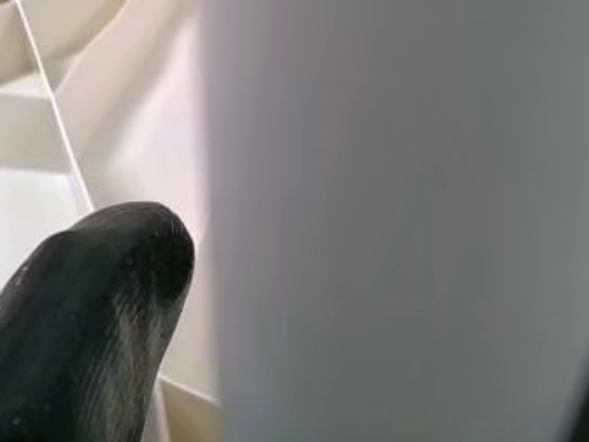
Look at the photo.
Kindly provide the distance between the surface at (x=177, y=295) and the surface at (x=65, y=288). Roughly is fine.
1 inch
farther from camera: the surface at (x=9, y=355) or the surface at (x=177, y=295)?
The surface at (x=177, y=295)
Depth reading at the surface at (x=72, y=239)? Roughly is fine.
3 inches
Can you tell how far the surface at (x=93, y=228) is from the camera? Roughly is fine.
3 inches
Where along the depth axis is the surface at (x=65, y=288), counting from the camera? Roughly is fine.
3 inches
